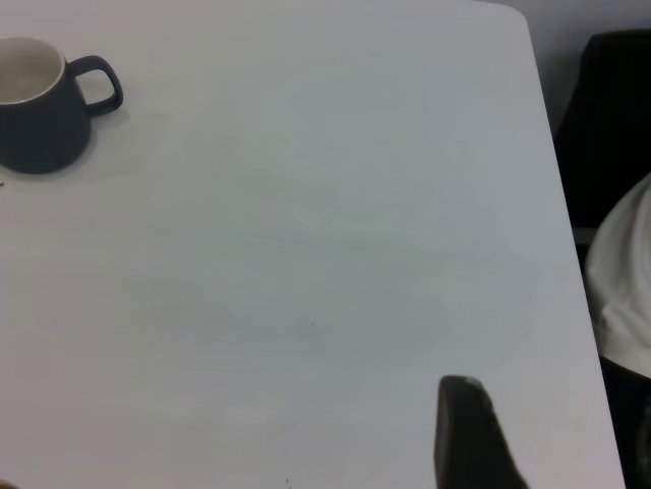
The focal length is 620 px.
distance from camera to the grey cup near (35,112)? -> 49.5 cm
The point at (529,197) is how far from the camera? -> 59.0 cm
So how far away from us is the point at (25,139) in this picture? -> 51.4 cm
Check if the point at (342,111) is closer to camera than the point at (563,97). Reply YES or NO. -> YES
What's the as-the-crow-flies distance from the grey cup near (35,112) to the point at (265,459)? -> 32.3 cm
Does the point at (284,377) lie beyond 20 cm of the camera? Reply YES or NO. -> YES
